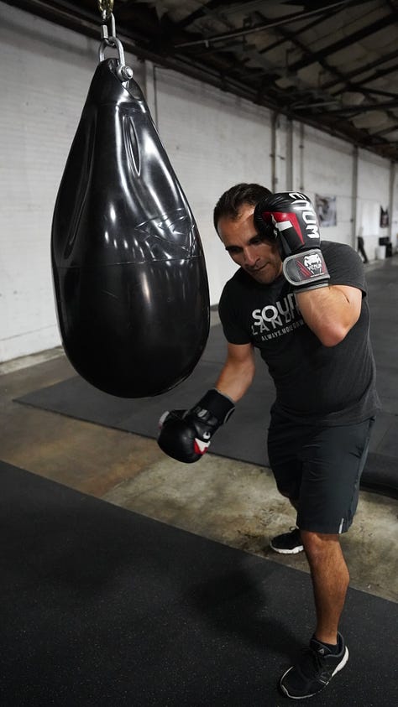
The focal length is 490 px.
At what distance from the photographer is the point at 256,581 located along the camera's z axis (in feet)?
5.90

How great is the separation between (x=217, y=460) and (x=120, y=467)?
54cm

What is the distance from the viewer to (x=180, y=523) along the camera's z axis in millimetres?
2178

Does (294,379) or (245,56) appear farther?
(245,56)

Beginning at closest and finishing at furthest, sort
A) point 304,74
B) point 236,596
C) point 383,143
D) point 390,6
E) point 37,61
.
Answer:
1. point 236,596
2. point 37,61
3. point 390,6
4. point 304,74
5. point 383,143

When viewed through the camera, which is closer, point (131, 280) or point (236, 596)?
point (131, 280)

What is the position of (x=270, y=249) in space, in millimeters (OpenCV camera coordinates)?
(195, -283, 1343)

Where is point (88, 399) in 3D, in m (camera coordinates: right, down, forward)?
(-0.84, 0.35, 3.75)

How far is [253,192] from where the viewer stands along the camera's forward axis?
4.34ft

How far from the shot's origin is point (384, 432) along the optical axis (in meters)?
2.90

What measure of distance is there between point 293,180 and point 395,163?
849cm

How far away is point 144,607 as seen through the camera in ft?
5.58

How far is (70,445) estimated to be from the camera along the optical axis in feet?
9.86

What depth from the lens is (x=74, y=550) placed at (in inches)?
79.5

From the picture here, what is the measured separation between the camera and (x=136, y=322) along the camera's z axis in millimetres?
1060

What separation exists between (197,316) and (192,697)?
1056mm

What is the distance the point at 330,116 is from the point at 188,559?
977 centimetres

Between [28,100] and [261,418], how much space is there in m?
3.66

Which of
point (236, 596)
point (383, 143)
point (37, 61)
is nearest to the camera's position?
point (236, 596)

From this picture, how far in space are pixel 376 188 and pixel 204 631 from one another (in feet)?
48.9

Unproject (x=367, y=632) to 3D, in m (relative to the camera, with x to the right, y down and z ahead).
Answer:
(0.53, 0.88, 1.55)

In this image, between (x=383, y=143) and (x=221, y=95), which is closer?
(x=221, y=95)

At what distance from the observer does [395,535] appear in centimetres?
204
